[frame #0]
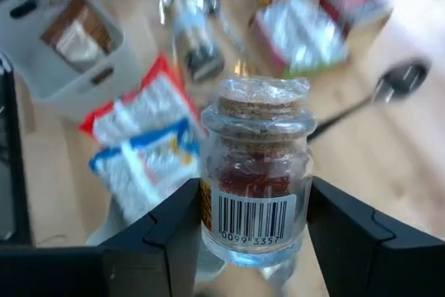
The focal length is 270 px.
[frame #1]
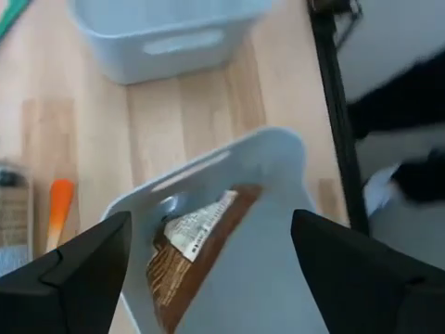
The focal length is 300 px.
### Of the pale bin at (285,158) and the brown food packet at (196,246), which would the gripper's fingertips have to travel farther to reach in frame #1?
pale bin

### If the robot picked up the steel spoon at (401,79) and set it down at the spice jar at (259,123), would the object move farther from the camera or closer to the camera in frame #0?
closer

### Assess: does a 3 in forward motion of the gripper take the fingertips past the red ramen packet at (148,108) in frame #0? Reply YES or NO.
NO

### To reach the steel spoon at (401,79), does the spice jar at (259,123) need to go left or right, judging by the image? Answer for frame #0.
right

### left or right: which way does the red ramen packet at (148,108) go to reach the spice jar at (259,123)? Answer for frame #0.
right

